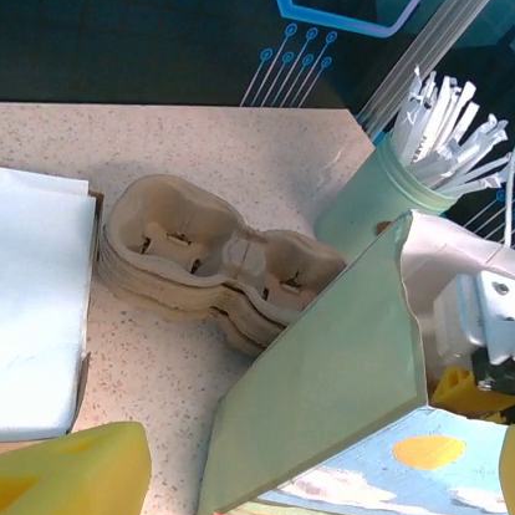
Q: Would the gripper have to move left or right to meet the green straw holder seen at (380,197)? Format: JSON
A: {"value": "right"}
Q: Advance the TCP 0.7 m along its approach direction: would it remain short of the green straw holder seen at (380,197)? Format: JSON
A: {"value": false}
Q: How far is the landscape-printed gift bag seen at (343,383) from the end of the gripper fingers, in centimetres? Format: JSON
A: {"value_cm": 13.4}
